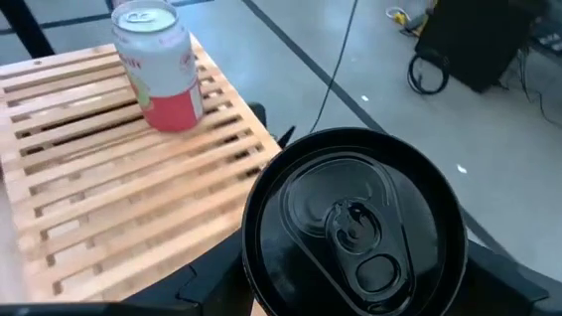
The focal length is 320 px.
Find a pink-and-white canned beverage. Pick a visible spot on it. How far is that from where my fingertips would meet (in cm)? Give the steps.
Where the fingertips would meet: pixel (346, 234), depth ≈ 10.9 cm
Pink-and-white canned beverage: pixel (153, 45), depth ≈ 28.1 cm
Forward = object depth - fingertip depth = 28.1 - 10.9 = 17.2 cm
Right of the fingertips ≈ -15.3 cm
Down from the fingertips ≈ -13.7 cm
Distance = √(forward² + right² + down²) = √(17.2² + (-15.3)² + (-13.7)²) = 26.8 cm
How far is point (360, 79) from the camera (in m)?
2.141
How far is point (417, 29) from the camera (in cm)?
254.4
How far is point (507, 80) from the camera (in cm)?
230.7
